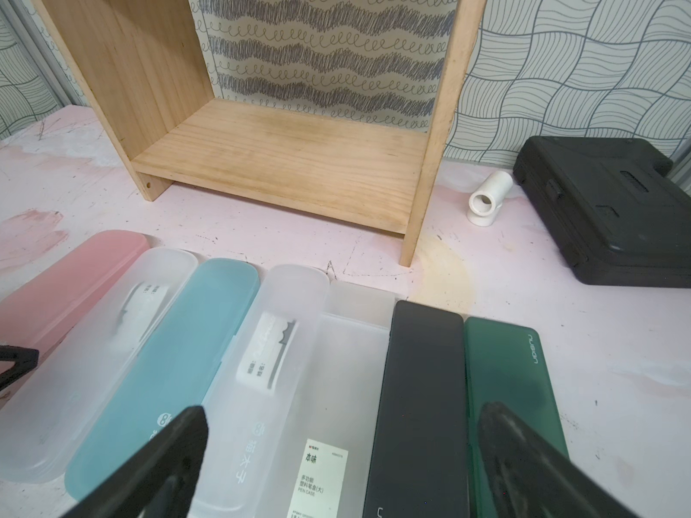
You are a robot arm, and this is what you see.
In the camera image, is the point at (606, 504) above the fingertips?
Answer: No
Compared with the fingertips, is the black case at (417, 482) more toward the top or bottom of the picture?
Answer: Bottom
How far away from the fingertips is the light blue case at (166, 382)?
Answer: 9 inches
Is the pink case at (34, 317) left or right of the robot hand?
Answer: Left
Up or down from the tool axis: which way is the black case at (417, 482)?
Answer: Down
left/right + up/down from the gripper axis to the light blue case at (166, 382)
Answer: Left 6 inches and down 5 inches
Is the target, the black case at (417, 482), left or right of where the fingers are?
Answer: Right
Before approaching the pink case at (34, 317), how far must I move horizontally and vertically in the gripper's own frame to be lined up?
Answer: Left 13 inches and down 4 inches
